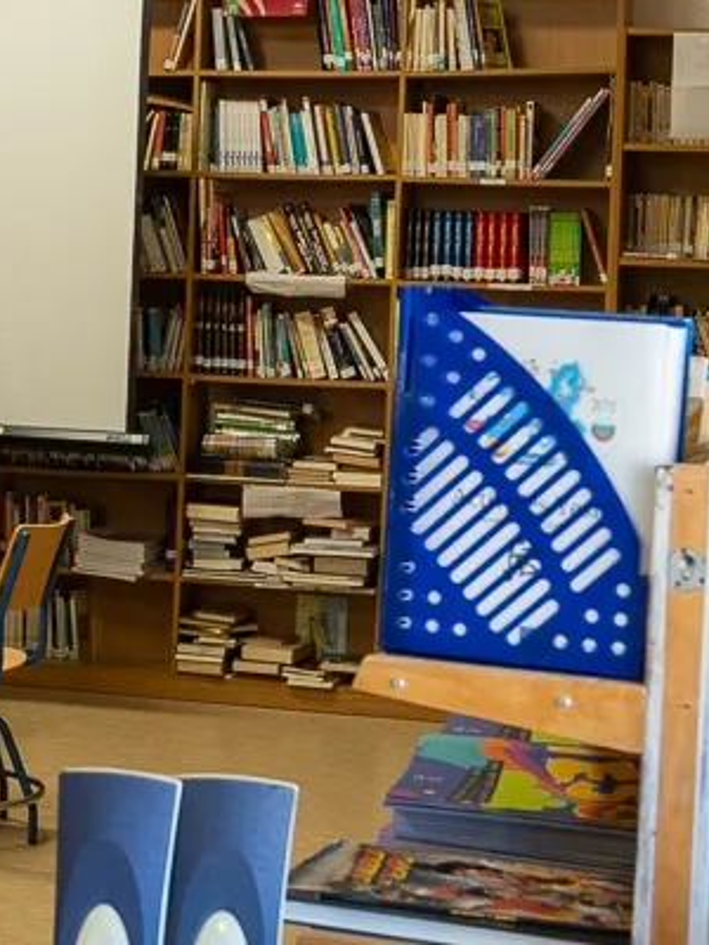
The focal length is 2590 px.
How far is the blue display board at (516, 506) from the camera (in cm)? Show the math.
Edges: (550, 309), (508, 670)
Actual size ≈ 29.0 cm
Apparent size = √((550 - 508)² + (670 - 309)²) = 363 px
Distance from the camera = focal length × actual size / apparent size = 2590 × 29.0 / 363 = 206.9 cm
